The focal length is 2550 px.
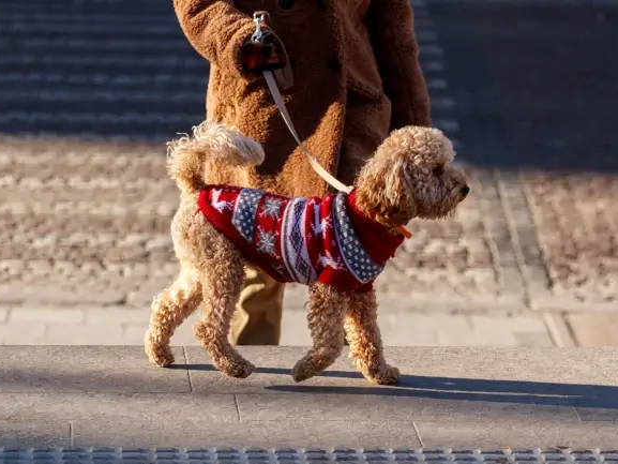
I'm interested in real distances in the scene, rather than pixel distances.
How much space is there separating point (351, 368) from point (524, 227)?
6339 mm

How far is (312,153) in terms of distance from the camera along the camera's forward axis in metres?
10.1

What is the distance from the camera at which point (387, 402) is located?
1007 cm

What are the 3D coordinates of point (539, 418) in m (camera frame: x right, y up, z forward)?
(0.90, -0.73, 9.98)

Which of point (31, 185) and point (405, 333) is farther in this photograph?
point (31, 185)

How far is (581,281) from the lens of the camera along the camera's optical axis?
621 inches

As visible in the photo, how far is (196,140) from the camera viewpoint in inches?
377

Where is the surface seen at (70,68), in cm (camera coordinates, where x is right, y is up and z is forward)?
(-208, 143, 2218)

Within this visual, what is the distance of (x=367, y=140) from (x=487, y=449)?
1.57 m

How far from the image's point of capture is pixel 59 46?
23.0 metres

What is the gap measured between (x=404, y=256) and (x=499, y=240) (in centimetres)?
79

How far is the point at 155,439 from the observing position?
30.0 feet

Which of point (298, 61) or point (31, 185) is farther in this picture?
point (31, 185)

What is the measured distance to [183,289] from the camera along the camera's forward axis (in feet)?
33.3

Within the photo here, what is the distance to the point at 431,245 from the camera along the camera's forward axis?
16.5 meters

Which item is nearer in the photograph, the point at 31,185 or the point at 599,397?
the point at 599,397

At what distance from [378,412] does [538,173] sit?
906 cm

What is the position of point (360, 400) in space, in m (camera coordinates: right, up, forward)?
(0.20, -0.66, 10.06)

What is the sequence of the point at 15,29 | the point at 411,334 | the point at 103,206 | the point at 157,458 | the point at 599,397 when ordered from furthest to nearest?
1. the point at 15,29
2. the point at 103,206
3. the point at 411,334
4. the point at 599,397
5. the point at 157,458

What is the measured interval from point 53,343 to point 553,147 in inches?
272

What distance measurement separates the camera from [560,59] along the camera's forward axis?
23.4 m

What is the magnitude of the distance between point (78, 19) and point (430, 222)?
313 inches

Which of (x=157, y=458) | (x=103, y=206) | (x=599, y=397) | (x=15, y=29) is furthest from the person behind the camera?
(x=15, y=29)
